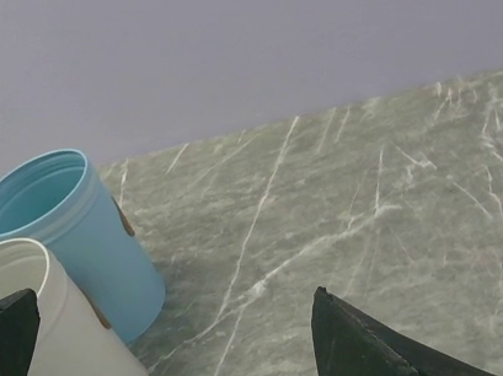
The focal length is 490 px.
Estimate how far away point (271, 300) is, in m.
0.421
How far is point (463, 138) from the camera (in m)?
0.473
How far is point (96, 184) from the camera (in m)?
0.387
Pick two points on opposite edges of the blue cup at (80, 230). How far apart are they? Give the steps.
Actual span ≈ 17.9 cm
Edge pixels: (5, 176), (165, 292)
Span in pixels = √((165 - 5)² + (292 - 176)²) = 198 px
